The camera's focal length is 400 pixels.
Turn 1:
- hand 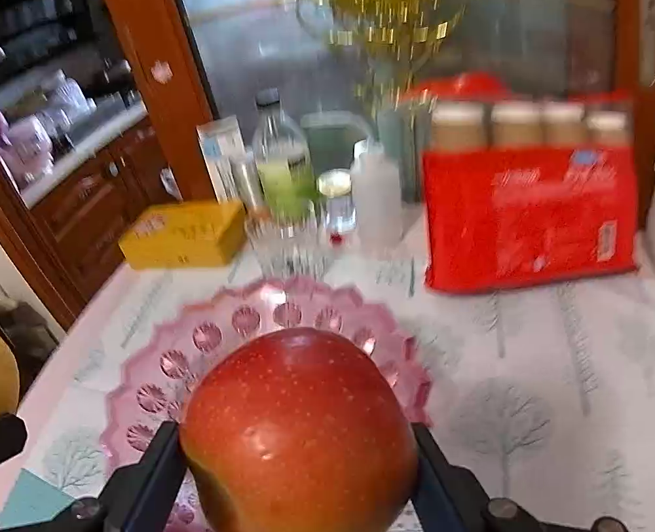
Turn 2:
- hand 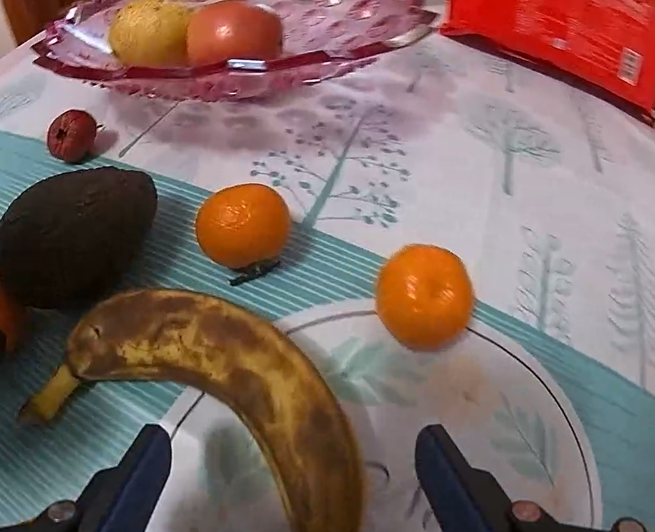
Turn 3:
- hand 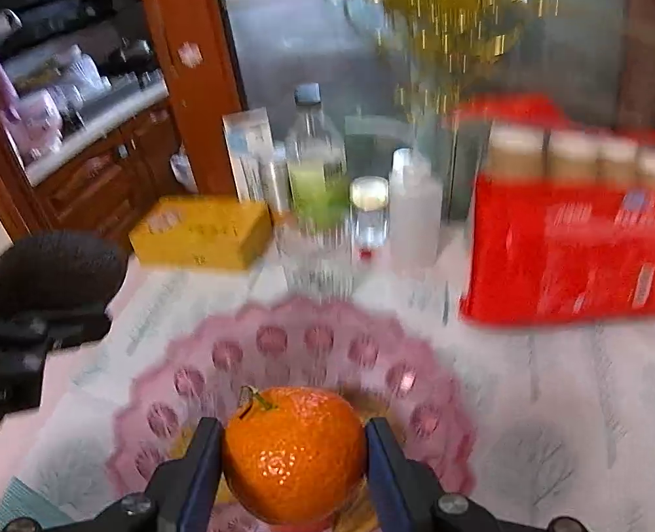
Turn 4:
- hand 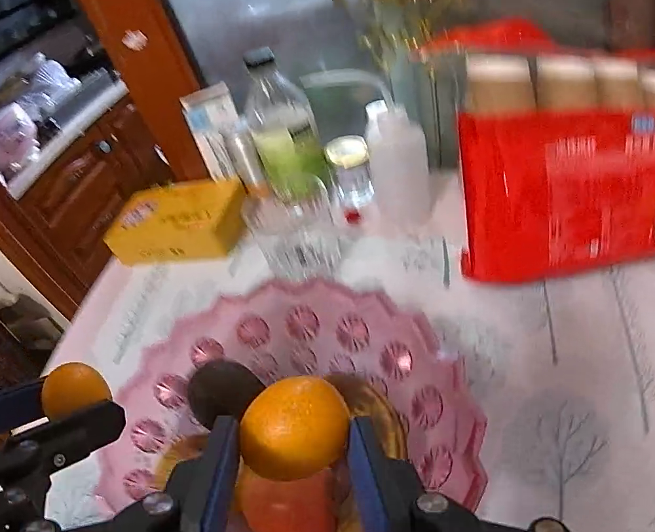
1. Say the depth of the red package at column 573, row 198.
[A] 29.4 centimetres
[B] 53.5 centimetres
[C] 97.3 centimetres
A
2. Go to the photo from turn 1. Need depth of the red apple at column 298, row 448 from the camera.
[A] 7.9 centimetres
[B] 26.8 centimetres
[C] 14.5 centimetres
A
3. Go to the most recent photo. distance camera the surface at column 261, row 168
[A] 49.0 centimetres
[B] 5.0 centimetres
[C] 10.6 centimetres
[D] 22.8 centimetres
A
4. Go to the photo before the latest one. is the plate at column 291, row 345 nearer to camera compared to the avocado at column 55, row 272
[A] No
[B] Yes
A
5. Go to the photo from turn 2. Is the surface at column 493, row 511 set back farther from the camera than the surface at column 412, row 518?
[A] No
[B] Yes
A
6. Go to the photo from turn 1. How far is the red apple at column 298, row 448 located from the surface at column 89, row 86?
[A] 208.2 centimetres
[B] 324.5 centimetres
A
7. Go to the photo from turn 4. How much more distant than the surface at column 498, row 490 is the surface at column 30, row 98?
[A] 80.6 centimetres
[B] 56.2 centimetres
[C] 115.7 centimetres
A
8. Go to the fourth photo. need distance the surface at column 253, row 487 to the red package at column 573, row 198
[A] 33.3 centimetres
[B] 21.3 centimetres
A
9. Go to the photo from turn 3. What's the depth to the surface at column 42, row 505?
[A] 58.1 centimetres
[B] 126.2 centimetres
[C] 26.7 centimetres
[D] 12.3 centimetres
C
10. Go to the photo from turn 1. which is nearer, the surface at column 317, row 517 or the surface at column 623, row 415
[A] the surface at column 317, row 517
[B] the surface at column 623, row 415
A
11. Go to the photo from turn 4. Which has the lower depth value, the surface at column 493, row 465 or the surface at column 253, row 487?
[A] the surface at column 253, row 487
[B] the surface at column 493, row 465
A
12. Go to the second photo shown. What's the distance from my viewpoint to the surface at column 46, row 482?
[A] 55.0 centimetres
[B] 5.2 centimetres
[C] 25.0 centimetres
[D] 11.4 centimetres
D
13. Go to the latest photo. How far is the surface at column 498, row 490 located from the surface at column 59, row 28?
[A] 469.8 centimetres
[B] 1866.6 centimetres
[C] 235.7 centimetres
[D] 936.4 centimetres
C
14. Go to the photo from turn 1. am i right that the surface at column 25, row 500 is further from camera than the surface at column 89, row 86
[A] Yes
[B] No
B
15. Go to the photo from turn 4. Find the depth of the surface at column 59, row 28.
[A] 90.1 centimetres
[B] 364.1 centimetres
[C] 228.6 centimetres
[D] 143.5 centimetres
D
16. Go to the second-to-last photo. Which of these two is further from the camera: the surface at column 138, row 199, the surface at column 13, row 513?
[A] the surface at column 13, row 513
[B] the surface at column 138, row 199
B
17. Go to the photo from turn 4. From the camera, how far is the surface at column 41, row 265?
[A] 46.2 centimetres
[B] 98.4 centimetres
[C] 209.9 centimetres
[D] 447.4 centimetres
B
